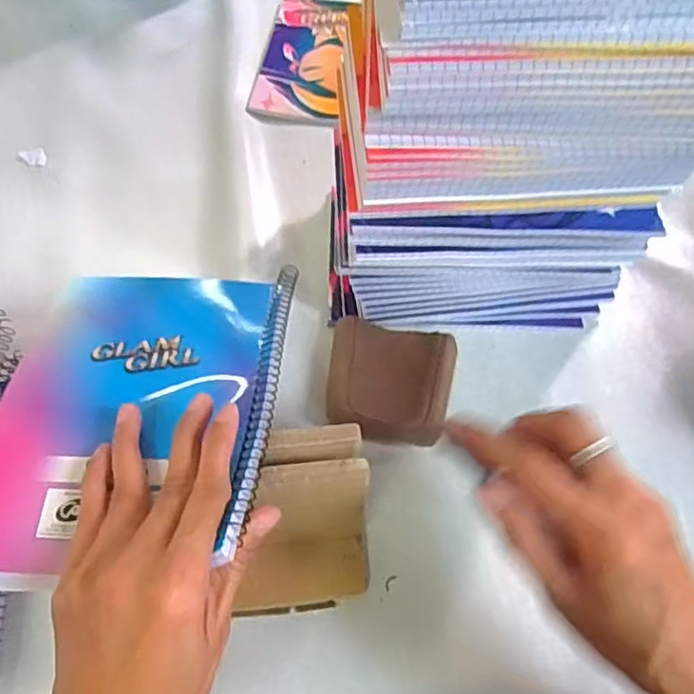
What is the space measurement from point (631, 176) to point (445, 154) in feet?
0.382

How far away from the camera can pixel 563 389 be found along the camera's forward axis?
0.477 metres

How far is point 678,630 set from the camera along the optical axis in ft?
0.873

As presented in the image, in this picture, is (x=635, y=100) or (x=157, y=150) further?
(x=157, y=150)

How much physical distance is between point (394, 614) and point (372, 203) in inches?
9.84

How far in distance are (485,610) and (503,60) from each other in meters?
0.309

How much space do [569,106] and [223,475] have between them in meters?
0.257

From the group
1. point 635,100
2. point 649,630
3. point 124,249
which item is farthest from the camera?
point 124,249

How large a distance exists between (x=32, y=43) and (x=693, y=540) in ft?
2.546

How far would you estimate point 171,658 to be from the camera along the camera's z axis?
234mm

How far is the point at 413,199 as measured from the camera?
0.387 metres

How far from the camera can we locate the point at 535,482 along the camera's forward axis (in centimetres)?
28.5

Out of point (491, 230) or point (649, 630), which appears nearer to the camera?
point (649, 630)

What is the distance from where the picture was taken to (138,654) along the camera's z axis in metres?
0.231

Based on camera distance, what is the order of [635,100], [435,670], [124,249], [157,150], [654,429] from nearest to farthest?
[635,100]
[435,670]
[654,429]
[124,249]
[157,150]

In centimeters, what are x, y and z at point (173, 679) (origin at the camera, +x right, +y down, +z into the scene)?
(-6.6, 12.5, 23.5)

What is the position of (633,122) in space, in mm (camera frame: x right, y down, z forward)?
(152, -120, 345)

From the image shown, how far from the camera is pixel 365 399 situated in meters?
0.432

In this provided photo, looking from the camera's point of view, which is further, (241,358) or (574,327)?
(574,327)

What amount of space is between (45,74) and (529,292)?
0.545 meters

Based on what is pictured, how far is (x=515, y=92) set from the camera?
0.326m

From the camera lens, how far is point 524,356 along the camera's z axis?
19.29 inches

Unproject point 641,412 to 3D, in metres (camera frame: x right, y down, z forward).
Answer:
(0.211, 0.047, 0.472)
